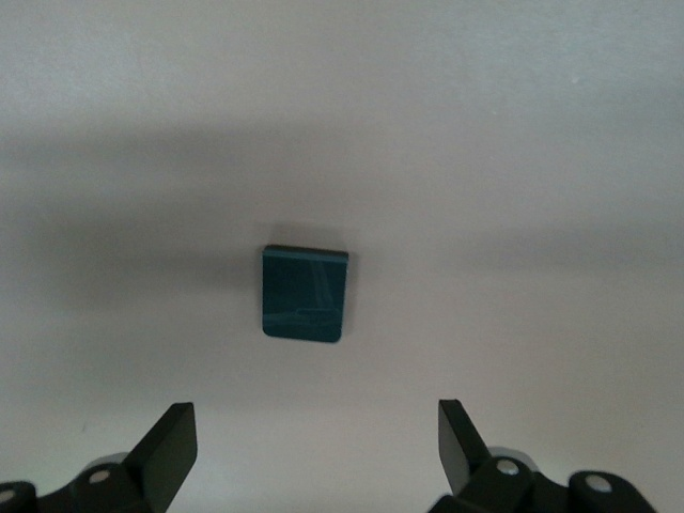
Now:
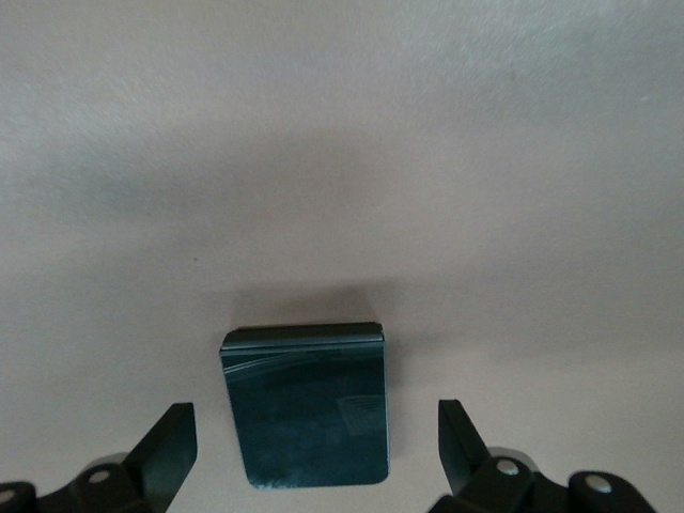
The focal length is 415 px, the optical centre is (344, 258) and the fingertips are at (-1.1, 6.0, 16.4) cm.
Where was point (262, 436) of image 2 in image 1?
[275, 302]
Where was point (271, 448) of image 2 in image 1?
[279, 312]
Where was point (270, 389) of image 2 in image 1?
[284, 278]
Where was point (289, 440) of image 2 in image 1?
[288, 308]
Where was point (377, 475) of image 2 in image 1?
[333, 338]
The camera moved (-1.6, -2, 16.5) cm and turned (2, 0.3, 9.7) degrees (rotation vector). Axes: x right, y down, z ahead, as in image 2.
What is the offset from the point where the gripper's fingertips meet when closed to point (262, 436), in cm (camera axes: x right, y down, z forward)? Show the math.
In image 1: (275, 302)
Lens distortion: small
With the camera's turn undone = (275, 302) rotated by (-2, -0.3, -9.7) degrees = (282, 328)
Parallax in y = 328 − 436 = -108 px
Pixels from centre = 328 − 258 = 70 px
Depth = (focal length × move down − pixels from centre × move ahead) / parallax = (415 × (-2) − 70 × 16.5) / (-108) = (-830 − 1155) / (-108) = -1985 / (-108) = 18.4 cm
Right of the camera = (x − centre x) × depth / focal length = (262 − 344) × 18.4 / 415 = -3.6 cm
Down from the camera = (y − centre y) × depth / focal length = (436 − 258) × 18.4 / 415 = 7.9 cm
Offset = (right, down, depth) − fingertips = (-3.6, 7.9, 18.4) − (-1.1, 6.0, 16.4) = (-2.5, 1.9, 2.0) cm
Would the fingertips close on that exact spot? no
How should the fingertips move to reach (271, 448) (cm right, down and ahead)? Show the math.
In image 1: (279, 312)
Lens distortion: small
With the camera's turn undone = (279, 312) rotated by (-2, -0.3, -9.7) degrees = (288, 337)
Parallax in y = 337 − 448 = -111 px
Pixels from centre = 337 − 258 = 79 px
Depth = (focal length × move down − pixels from centre × move ahead) / parallax = (415 × (-2) − 79 × 16.5) / (-111) = (-830 − 1303.5) / (-111) = -2133.5 / (-111) = 19.2 cm
Right of the camera = (x − centre x) × depth / focal length = (271 − 344) × 19.2 / 415 = -3.4 cm
Down from the camera = (y − centre y) × depth / focal length = (448 − 258) × 19.2 / 415 = 8.8 cm
Offset = (right, down, depth) − fingertips = (-3.4, 8.8, 19.2) − (-1.1, 6.0, 16.4) = (-2.3, 2.8, 2.8) cm
Would the fingertips close on that exact spot? no
